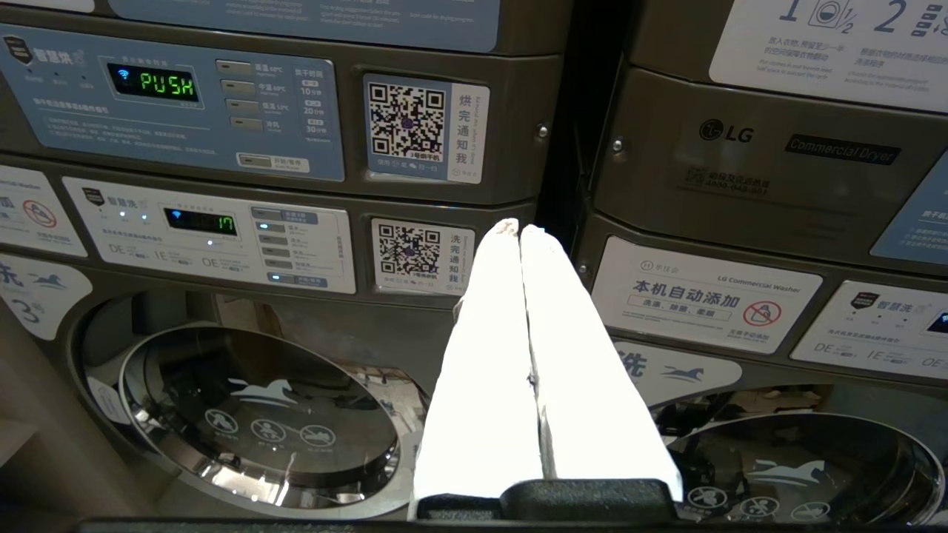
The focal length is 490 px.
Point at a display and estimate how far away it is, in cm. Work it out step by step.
Location: (136, 80)
Opposite edges: (112, 78), (196, 87)
Apparent span = √((196 - 112)² + (87 - 78)²) = 84 px
Physical span ≈ 6.7 cm
Depth = focal length × physical span / apparent span = 490 × 6.7 / 84 = 39.1 cm
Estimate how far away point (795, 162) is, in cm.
35.6
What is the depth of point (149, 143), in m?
0.412
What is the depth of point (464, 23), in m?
0.333
